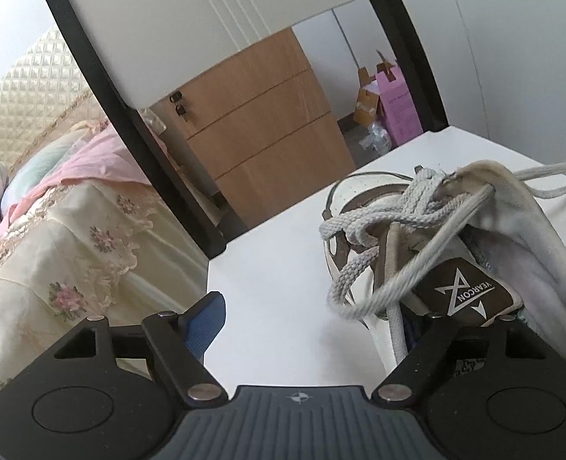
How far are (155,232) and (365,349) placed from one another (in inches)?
20.86

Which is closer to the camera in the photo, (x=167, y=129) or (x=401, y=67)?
(x=401, y=67)

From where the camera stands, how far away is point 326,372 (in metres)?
0.200

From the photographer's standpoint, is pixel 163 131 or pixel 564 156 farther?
pixel 163 131

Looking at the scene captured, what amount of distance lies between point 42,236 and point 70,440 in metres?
0.430

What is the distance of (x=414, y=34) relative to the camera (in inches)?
11.58

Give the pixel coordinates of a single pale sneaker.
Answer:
[532, 244]

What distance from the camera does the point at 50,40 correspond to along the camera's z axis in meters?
0.795

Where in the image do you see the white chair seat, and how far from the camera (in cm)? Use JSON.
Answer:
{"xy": [278, 260], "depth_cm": 31.5}

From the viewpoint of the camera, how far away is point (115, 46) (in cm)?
26.5

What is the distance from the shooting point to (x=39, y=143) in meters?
0.929

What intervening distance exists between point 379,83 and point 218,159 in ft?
1.798

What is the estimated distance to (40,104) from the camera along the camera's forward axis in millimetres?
876

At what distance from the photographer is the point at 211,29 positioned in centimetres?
27.5

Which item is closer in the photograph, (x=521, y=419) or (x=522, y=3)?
(x=521, y=419)

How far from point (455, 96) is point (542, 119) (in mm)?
320

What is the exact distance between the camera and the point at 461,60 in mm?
654

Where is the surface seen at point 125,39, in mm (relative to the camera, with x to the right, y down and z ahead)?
(-166, -194, 264)

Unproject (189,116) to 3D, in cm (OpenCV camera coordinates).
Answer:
(-25.1, -29.8, 79.4)
